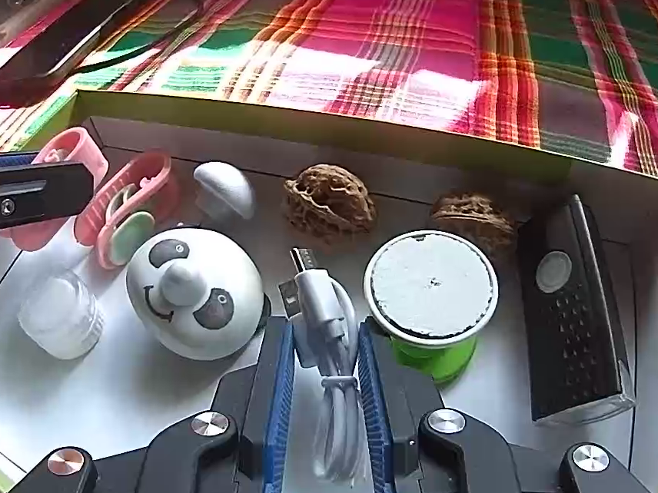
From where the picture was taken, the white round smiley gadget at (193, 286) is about 0.131 metres away.
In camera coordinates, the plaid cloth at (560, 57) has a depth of 0.237 metres.
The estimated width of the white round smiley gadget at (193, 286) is 0.044 metres.
